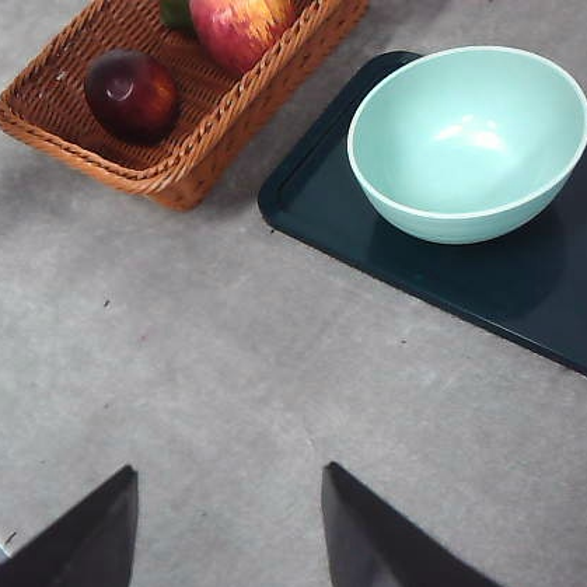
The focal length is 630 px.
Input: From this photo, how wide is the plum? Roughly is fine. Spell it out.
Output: Seven centimetres.
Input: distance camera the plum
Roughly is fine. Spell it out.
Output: Forty-four centimetres.
